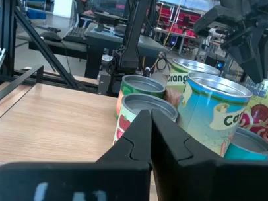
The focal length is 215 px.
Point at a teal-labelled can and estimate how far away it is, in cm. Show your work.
Location: (210, 112)
Edges: (181, 98), (238, 124)
Span in the image = sqrt((238 - 181)^2 + (124 - 98)^2) = 63 px
Actual span ≈ 6.2 cm
Depth = focal length * actual span / span in the image = 215 * 6.2 / 63 = 21.2 cm
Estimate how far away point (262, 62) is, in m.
0.336
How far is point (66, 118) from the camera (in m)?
0.290
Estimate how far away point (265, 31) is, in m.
0.343
